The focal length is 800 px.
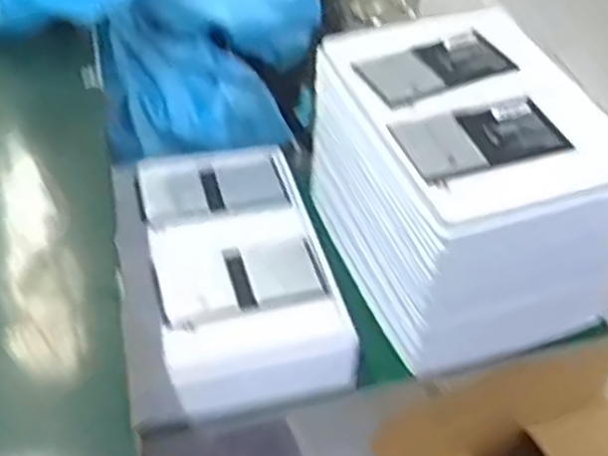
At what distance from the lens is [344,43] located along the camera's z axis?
3.041ft

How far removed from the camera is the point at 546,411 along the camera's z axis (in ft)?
3.210

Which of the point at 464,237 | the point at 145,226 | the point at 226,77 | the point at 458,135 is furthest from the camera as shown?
the point at 226,77

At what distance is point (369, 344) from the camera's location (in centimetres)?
90.7

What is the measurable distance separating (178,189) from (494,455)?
19.94 inches

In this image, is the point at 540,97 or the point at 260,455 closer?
the point at 540,97

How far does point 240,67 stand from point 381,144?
366 millimetres

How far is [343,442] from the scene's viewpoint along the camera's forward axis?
3.431ft

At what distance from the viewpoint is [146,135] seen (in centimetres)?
109.2

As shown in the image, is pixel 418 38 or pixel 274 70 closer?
pixel 418 38

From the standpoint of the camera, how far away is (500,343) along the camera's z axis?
2.940 ft

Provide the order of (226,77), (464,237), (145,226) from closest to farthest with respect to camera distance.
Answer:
(464,237), (145,226), (226,77)

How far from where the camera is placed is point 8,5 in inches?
34.52

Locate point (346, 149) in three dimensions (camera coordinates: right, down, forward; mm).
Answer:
(48, -88, 896)

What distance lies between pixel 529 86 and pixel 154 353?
1.640ft

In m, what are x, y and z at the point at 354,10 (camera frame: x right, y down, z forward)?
(0.102, -0.437, 1.601)

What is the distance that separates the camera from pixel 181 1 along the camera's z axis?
0.980m

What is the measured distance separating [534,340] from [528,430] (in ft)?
0.462

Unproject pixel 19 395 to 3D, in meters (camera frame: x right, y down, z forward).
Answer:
(-0.218, 0.129, 0.623)

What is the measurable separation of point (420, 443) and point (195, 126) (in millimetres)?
508

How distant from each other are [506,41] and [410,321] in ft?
1.161

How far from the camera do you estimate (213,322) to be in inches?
32.37

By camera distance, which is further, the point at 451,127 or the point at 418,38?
the point at 418,38
